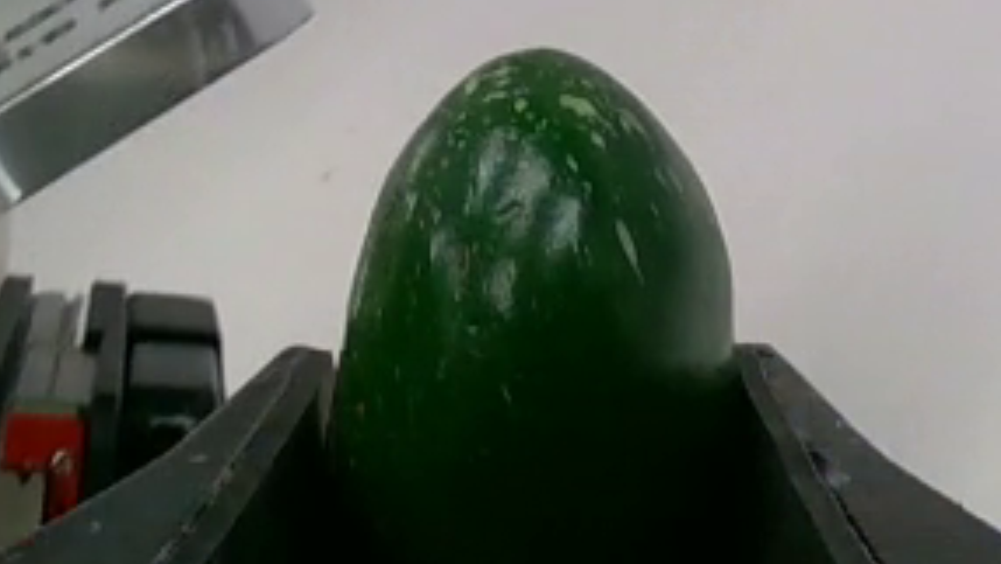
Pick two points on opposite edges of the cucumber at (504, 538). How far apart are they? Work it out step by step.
Physical size: about 3.5 cm
Opposite edges: (345, 533), (726, 545)
Size in the image = sqrt((726 - 345)^2 + (545 - 533)^2) = 381 px
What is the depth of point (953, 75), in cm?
45.7
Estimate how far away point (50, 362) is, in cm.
15.0
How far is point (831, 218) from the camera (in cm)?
43.1
